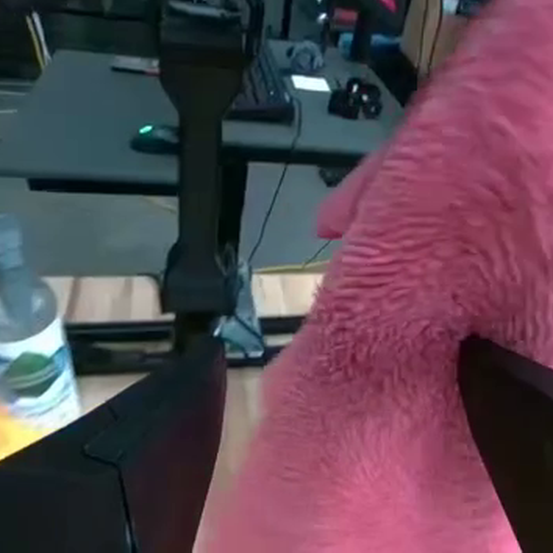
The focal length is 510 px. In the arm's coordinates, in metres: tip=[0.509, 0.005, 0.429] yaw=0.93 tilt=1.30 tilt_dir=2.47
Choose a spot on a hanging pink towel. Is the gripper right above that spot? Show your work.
Hanging pink towel: at (449, 258)
Where the gripper would land: (338, 397)
Offset right in the image: about 0.019 m
Offset up in the image: about 0.016 m
Image right, in the arm's axes = (cos(yaw), sin(yaw)) = (cos(0.93), sin(0.93)) = (0.598, 0.802)
Image up, in the arm's axes = (-sin(yaw), cos(yaw)) = (-0.802, 0.598)
Move = offset right * image right + offset up * image up = 0.019 * (0.598, 0.802) + 0.016 * (-0.802, 0.598) = (-0.001, 0.025) m
Target = tip + move = (0.509, 0.005) + (-0.001, 0.025) = (0.508, 0.030) m
Distance to move = sqrt((-0.001)^2 + 0.025^2) = 0.025 m
Lined up (within 0.02 m)? 0.025 >= 0.02, so no
